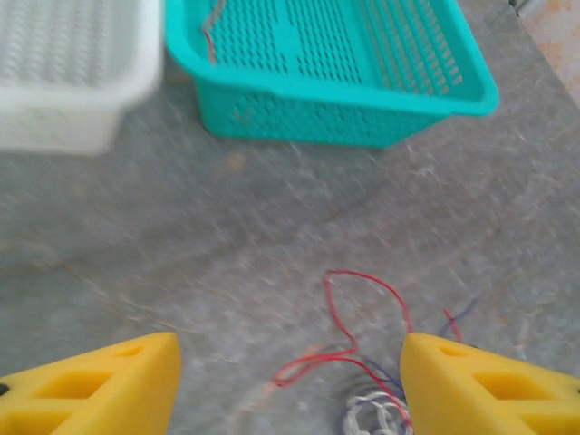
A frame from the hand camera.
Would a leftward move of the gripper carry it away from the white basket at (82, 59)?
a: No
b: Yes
a
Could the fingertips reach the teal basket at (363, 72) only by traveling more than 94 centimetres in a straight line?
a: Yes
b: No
b
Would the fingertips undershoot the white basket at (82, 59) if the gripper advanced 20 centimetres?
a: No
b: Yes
b
